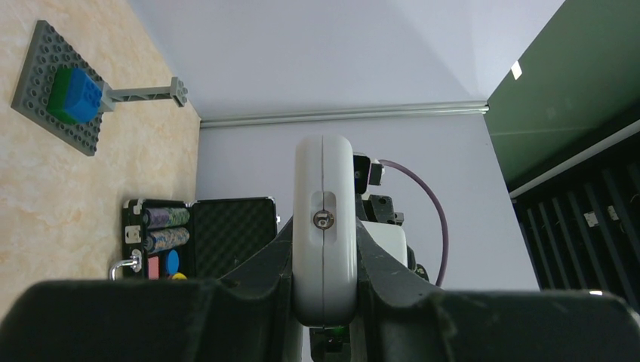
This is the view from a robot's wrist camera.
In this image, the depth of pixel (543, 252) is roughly 2438 millimetres.
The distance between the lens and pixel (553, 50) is 1250 millimetres.
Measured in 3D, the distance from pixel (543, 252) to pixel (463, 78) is 2096 millimetres.
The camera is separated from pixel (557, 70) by 1348 millimetres.
